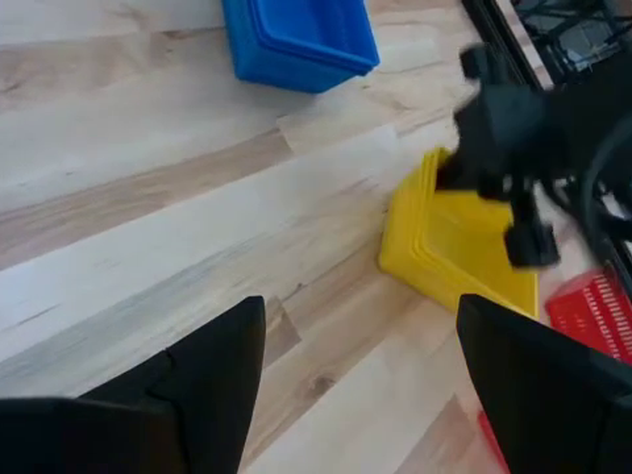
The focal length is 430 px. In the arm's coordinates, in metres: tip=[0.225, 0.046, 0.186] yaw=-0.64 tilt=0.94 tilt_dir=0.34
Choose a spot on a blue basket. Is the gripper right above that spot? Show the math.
Blue basket: pixel (311, 57)
Where the gripper would land: (146, 370)
Offset right in the picture ≈ 0.071 m
Offset up in the picture ≈ 0.233 m
Picture right, in the arm's axes = (cos(yaw), sin(yaw)) = (cos(-0.64), sin(-0.64)) = (0.802, -0.597)
Picture up, in the arm's axes = (-sin(yaw), cos(yaw)) = (0.597, 0.802)
Move = offset right × picture right + offset up × picture up = 0.071 × (0.802, -0.597) + 0.233 × (0.597, 0.802) = (0.196, 0.144) m
Target = tip + move = (0.225, 0.046) + (0.196, 0.144) = (0.421, 0.190) m
Length of the move = √(0.196² + 0.144²) = 0.243 m
Lined up (within 0.02 m)? 0.243 ≥ 0.02, so no
